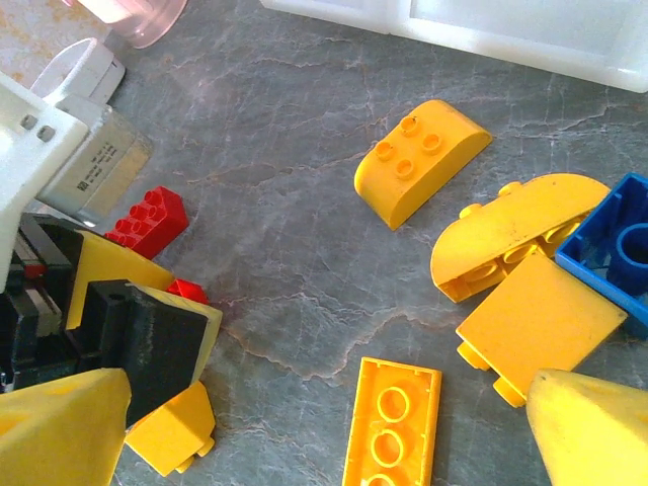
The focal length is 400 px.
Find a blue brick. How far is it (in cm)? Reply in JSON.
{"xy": [605, 252], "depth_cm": 12.8}
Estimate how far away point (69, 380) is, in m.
0.083
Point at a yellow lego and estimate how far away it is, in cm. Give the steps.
Pixel: (435, 141)
Endpoints: (368, 203), (463, 115)
Span in pixels = sqrt((463 - 368)^2 + (203 - 115)^2) = 129 px
Real span: about 6.0 cm
Distance from the camera = focal length * real span / span in pixels = 400 * 6.0 / 129 = 18.6 cm
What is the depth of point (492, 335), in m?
0.128
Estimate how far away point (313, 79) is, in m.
0.263
